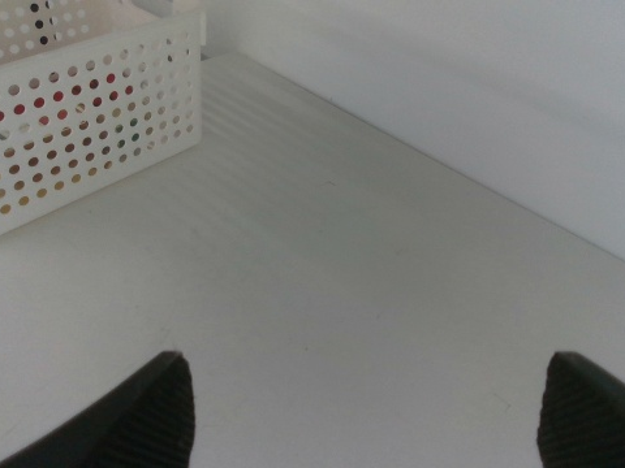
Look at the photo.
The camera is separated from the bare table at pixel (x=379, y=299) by 18.7 inches.
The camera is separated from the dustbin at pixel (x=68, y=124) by 19.0 inches.
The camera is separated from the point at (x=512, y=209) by 22.8 inches.
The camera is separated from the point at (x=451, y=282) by 19.5 inches.
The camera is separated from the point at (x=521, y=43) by 20.1 inches.
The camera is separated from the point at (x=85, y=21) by 25.6 inches.
